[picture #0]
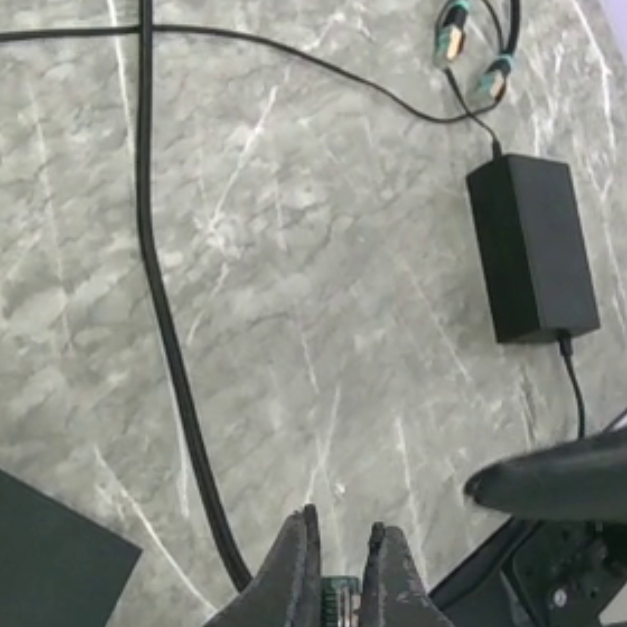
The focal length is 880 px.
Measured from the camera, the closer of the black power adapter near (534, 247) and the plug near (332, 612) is the plug.
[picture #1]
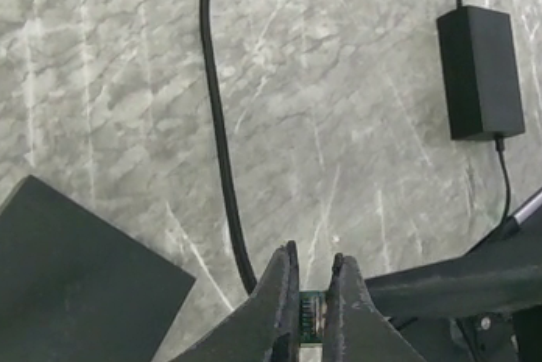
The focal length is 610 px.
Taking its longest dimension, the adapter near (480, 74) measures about 0.11 m.
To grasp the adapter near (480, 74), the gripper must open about 0.06 m.
